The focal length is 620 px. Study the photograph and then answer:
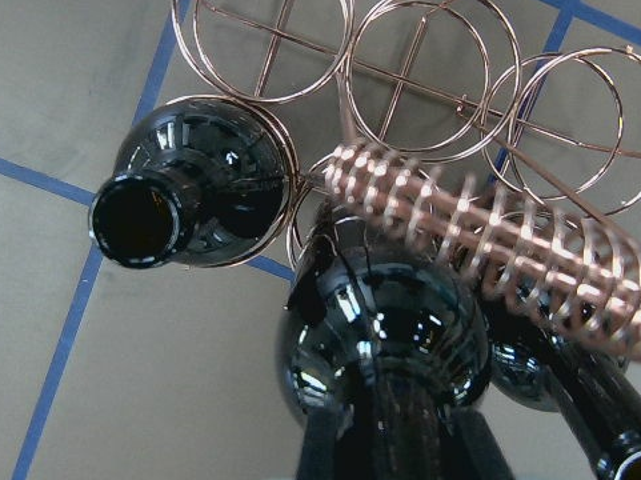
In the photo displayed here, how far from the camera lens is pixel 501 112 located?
40.6 centimetres

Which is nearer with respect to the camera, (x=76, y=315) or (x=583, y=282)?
(x=583, y=282)

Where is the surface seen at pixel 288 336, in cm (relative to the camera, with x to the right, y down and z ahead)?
(-1.0, 3.1, 19.9)

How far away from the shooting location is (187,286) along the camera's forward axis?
1.437 ft

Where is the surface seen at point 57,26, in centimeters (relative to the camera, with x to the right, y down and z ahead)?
(-16.8, -13.7, 40.0)

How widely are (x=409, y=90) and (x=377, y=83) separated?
22mm

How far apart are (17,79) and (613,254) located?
0.41 m

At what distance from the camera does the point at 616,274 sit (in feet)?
0.33

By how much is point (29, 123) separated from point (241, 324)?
0.20m

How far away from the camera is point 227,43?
1.311 ft

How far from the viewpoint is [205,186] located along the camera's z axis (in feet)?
0.67

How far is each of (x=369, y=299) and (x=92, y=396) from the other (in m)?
0.34

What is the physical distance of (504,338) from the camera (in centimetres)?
27.7

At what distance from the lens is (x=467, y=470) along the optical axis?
13.4 cm

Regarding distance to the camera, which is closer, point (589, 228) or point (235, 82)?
point (589, 228)

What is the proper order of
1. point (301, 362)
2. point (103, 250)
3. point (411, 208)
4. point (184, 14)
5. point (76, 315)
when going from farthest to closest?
point (76, 315) > point (184, 14) > point (301, 362) > point (103, 250) > point (411, 208)

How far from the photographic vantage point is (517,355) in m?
0.27

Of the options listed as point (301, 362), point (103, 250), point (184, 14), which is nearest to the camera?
point (103, 250)

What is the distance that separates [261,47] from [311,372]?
0.891 ft

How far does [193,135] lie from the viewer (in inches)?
9.48

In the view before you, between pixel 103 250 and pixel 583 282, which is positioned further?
pixel 103 250

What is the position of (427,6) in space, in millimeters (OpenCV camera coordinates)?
(69, -152, 392)

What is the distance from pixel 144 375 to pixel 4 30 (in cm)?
25.0
